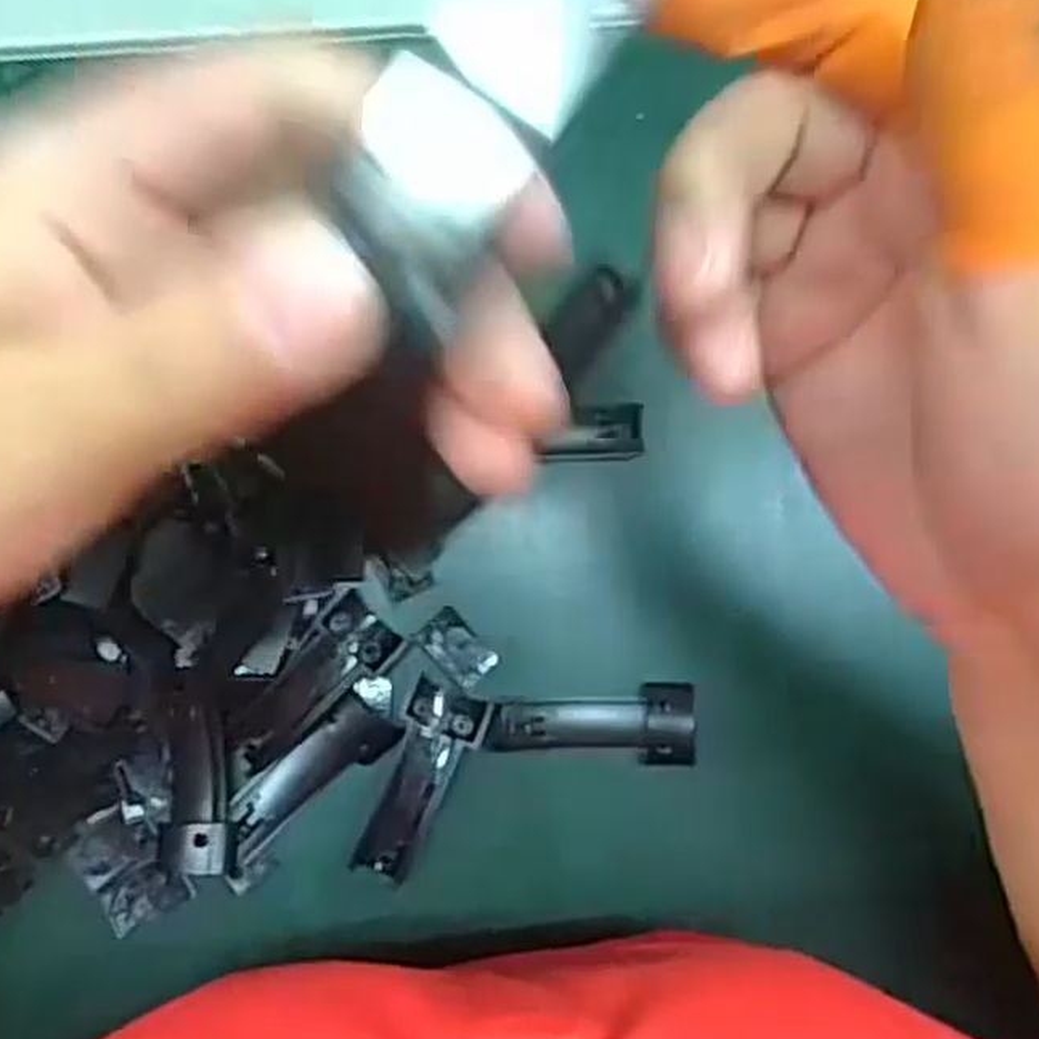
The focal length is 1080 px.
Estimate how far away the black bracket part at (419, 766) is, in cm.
32.5
